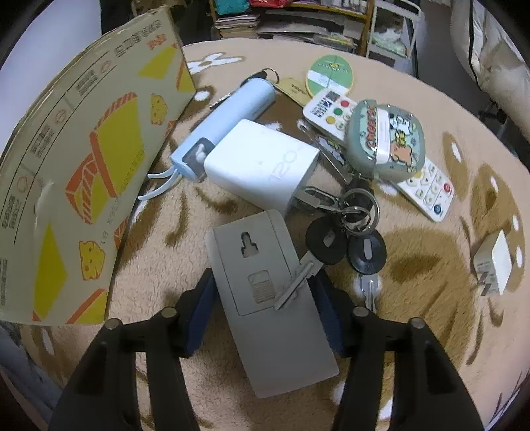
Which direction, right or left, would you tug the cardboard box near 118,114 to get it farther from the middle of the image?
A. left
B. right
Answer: A
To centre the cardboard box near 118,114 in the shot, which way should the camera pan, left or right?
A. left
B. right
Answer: A
